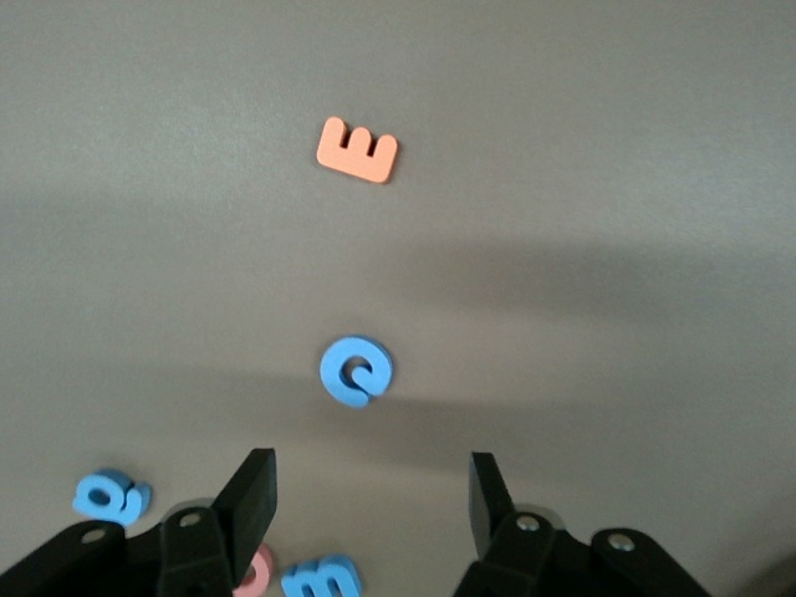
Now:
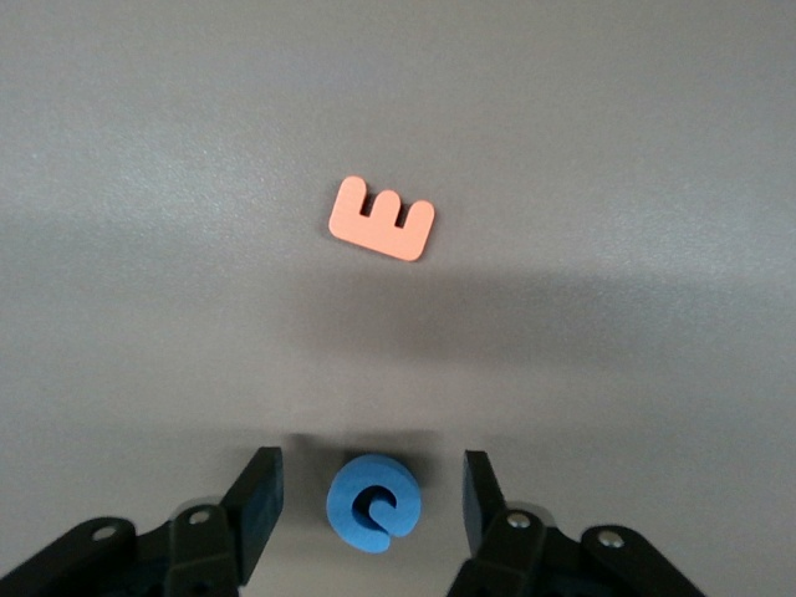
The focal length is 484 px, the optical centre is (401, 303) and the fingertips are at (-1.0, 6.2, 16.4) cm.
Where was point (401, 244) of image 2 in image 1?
[371, 169]
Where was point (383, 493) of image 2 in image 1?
[362, 361]
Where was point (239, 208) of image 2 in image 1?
[250, 145]
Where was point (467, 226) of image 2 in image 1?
[425, 155]
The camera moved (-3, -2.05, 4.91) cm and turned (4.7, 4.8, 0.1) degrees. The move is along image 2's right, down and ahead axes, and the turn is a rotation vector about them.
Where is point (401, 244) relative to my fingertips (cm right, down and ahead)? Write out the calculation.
Match in image 1: (371, 169)
Lens distortion: small
Corrected for the turn = (371, 169) rotated by (-4.7, -4.8, -0.1) degrees = (331, 210)
Shift in x = 331 - 401 = -70 px
Pixels from centre = 331 - 401 = -70 px
Depth = (focal length × move right - pixels from centre × move ahead) / shift = (484 × (-3) - (-70) × 4.91) / (-70) = (-1452 - (-343.7)) / (-70) = -1108.3 / (-70) = 15.8 cm
Right of the camera = (x - centre x) × depth / focal length = (401 - 401) × 15.8 / 484 = 0.0 cm
Down from the camera = (y - centre y) × depth / focal length = (244 - 303) × 15.8 / 484 = -1.9 cm
Offset = (right, down, depth) - fingertips = (0.0, -1.9, 15.8) - (-1.0, 6.2, 16.4) = (1.0, -8.1, -0.6) cm
Between the fingers? no
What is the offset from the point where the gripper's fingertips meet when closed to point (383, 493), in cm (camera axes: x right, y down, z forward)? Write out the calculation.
Match in image 1: (362, 361)
Lens distortion: small
Corrected for the turn = (362, 361) rotated by (-4.7, -4.8, -0.1) degrees = (320, 403)
Shift in y = 403 - 493 = -90 px
Pixels from centre = 403 - 303 = 100 px
Depth = (focal length × move down - pixels from centre × move ahead) / shift = (484 × (-2.05) - 100 × 4.91) / (-90) = (-992.2 - 491) / (-90) = -1483.2 / (-90) = 16.5 cm
Right of the camera = (x - centre x) × depth / focal length = (383 - 401) × 16.5 / 484 = -0.6 cm
Down from the camera = (y - centre y) × depth / focal length = (493 - 303) × 16.5 / 484 = 6.5 cm
Offset = (right, down, depth) - fingertips = (-0.6, 6.5, 16.5) - (-1.0, 6.2, 16.4) = (0.4, 0.3, 0.1) cm
Between the fingers? yes
